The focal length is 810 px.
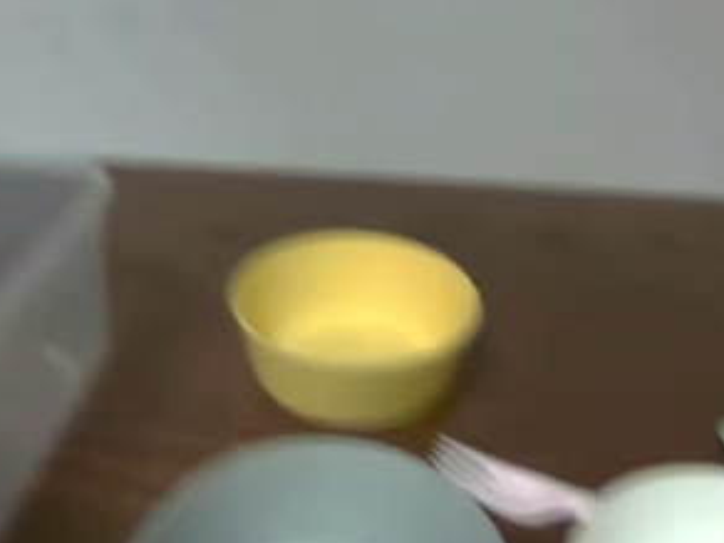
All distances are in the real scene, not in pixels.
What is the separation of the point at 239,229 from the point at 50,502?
0.249m

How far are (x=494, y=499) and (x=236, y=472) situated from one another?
4.48 inches

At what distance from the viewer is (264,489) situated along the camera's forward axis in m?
0.294

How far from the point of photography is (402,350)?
0.425m

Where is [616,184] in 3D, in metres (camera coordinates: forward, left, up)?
(0.575, -0.181, 0.062)

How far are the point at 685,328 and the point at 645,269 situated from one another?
0.065m

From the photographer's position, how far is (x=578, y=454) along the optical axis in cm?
36.4

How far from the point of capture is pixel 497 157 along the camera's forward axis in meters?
0.573

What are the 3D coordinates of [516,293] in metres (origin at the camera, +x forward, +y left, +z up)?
(0.484, -0.093, -0.013)

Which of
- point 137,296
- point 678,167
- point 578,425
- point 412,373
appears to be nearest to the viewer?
point 412,373

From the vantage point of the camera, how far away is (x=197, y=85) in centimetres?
57.4

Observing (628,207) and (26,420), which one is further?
(628,207)

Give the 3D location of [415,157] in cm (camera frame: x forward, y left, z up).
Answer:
(58.0, -3.8, 8.2)

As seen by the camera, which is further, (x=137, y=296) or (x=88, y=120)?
(x=88, y=120)

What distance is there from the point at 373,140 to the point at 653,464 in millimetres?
307

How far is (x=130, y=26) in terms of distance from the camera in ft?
1.828

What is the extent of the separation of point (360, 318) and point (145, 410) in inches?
4.97

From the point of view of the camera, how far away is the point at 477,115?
1.833 feet

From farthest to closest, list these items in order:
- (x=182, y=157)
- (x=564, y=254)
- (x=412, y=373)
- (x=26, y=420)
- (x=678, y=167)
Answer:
(x=182, y=157), (x=678, y=167), (x=564, y=254), (x=412, y=373), (x=26, y=420)

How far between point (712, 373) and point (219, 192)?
1.148 feet

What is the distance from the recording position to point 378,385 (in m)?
0.352

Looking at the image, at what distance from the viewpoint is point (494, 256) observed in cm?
52.3
